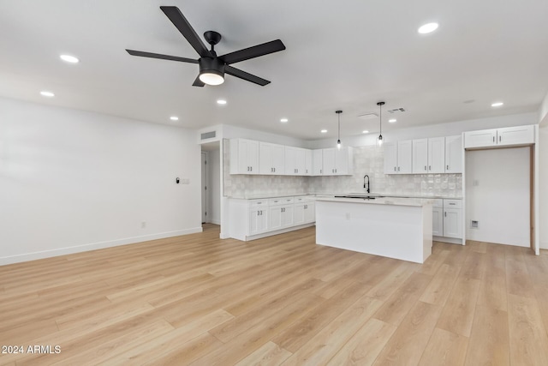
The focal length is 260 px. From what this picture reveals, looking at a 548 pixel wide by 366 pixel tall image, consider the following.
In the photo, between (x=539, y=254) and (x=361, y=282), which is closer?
(x=361, y=282)

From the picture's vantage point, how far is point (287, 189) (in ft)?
24.9

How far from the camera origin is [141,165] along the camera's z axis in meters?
5.60

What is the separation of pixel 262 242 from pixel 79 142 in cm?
401

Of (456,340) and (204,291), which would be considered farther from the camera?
(204,291)

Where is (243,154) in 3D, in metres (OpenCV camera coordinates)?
(-0.69, -0.65, 5.88)

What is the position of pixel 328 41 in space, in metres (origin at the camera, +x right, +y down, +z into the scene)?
(0.52, -1.35, 2.46)

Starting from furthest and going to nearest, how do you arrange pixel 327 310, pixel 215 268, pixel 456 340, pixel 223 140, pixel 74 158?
pixel 223 140
pixel 74 158
pixel 215 268
pixel 327 310
pixel 456 340

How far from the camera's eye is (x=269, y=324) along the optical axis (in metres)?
2.33

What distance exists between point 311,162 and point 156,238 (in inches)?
183

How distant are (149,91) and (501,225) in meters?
7.01

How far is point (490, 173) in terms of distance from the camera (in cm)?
535

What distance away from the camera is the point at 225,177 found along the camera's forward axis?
19.7 feet

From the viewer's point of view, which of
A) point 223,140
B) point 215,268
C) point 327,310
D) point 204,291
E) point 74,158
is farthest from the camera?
point 223,140

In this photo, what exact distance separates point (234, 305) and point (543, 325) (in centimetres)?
285

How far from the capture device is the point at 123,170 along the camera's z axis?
5348 mm

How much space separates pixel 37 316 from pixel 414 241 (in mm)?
4788

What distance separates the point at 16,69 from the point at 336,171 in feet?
21.3

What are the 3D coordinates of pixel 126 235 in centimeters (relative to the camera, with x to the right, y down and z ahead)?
(-309, 109, 539)

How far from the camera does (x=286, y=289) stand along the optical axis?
3076 mm

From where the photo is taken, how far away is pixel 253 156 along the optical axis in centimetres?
609

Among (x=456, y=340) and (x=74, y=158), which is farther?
(x=74, y=158)

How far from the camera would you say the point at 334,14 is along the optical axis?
2055 millimetres
